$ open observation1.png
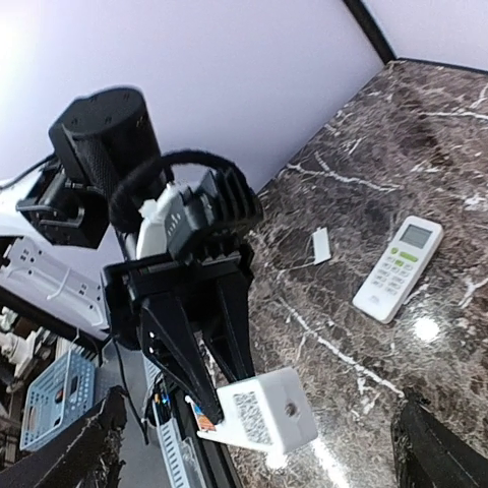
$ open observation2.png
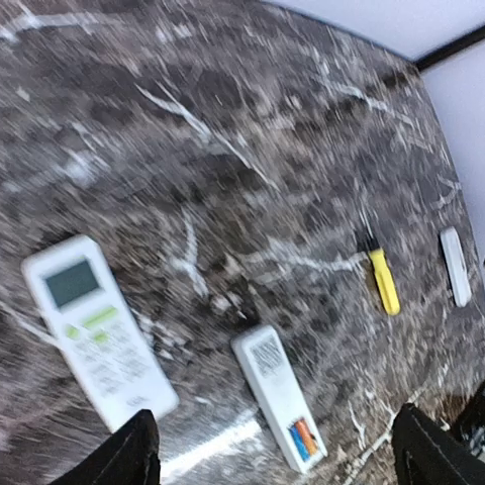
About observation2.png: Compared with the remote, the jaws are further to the right in the image.
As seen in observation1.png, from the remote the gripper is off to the left.
